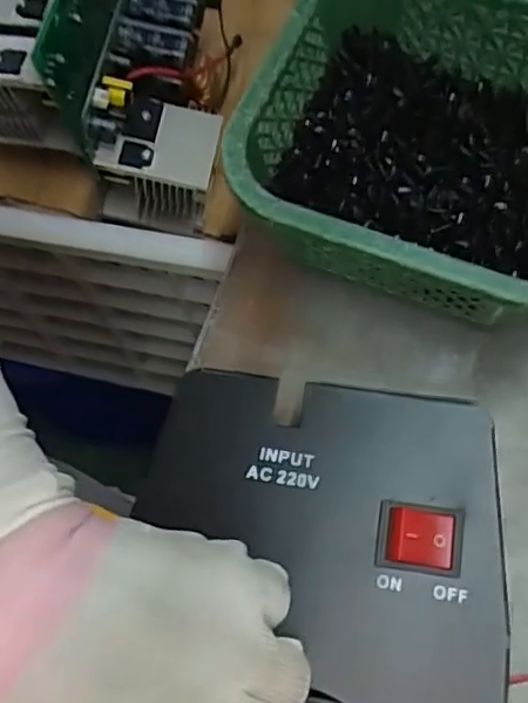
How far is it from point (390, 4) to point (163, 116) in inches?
6.40

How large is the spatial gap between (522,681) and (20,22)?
45.0 centimetres

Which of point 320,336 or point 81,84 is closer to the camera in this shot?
point 320,336

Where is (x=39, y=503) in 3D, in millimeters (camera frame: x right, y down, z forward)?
(-81, 55, 259)

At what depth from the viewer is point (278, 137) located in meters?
0.32

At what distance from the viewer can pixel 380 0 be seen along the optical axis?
333mm

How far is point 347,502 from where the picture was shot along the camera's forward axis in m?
0.30

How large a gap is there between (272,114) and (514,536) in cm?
21.2

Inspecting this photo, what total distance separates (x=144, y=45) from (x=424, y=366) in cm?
26.1

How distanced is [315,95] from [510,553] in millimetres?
229

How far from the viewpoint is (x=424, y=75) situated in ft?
1.15

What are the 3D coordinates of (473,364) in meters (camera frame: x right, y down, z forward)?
(0.098, 0.006, 0.321)

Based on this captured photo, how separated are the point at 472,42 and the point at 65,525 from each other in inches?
11.33

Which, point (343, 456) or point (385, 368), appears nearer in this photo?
point (343, 456)

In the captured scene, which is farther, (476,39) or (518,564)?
(476,39)

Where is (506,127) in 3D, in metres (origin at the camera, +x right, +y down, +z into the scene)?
(0.122, -0.113, 0.341)

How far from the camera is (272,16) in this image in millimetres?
603

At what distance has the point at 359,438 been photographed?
29.3cm

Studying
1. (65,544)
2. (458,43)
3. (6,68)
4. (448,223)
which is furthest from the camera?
(6,68)

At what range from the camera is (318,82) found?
34.7 centimetres

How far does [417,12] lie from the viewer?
33.7 centimetres

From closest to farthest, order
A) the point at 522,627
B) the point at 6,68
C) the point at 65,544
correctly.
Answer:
the point at 65,544
the point at 522,627
the point at 6,68

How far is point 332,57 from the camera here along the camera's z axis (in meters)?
0.35
